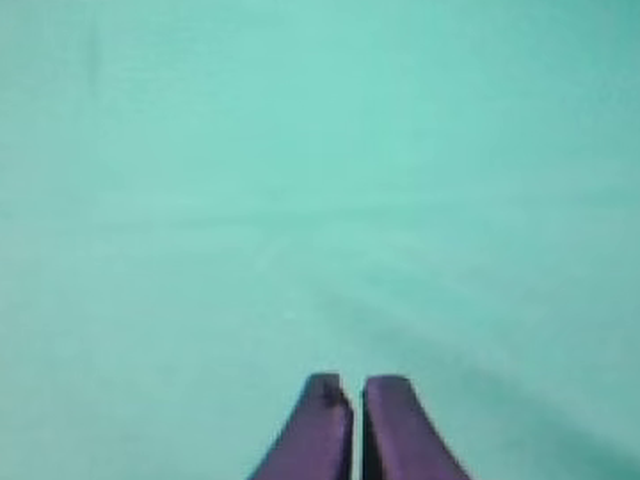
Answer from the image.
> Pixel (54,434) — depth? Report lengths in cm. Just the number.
29.7
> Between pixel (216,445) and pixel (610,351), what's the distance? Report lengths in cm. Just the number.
13.8
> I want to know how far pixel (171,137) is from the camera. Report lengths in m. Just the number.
0.439
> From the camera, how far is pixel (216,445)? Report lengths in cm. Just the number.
28.9
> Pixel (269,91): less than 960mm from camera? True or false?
True
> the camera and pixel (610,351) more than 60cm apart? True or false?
False
